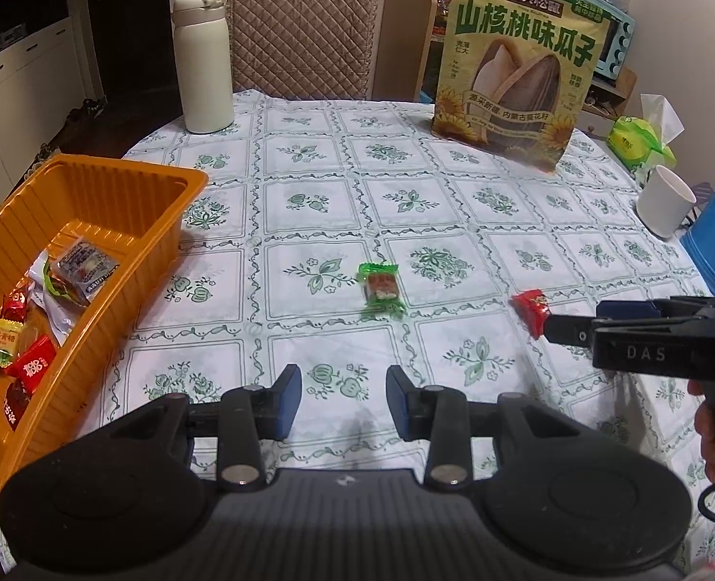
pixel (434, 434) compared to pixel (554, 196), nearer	pixel (434, 434)
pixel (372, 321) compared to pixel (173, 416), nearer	pixel (173, 416)
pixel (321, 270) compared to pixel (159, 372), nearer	pixel (159, 372)
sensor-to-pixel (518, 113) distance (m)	0.37
